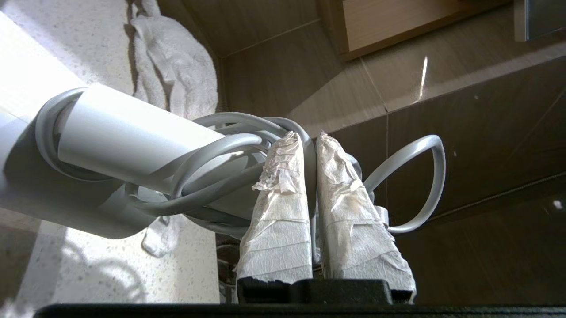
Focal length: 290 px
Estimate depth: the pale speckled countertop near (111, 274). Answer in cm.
About 24.6 centimeters.

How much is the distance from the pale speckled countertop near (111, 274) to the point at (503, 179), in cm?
About 95.7 centimeters.

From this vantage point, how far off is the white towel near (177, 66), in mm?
About 371 millimeters.

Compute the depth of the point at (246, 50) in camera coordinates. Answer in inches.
About 24.1 inches.

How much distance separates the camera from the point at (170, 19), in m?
About 0.392 meters.

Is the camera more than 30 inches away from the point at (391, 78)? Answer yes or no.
No.

